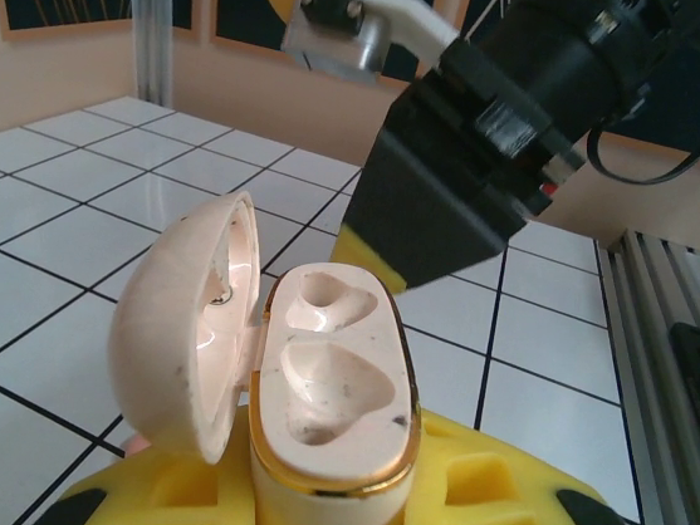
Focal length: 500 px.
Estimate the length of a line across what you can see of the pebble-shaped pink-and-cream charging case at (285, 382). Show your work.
Physical size ≈ 4.4 cm
Edges: (150, 252), (406, 498)
Size in the image = √((406 − 150)² + (498 − 252)²) = 355 px
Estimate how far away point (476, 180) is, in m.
0.172
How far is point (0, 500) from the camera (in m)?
0.243
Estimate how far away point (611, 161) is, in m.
0.613
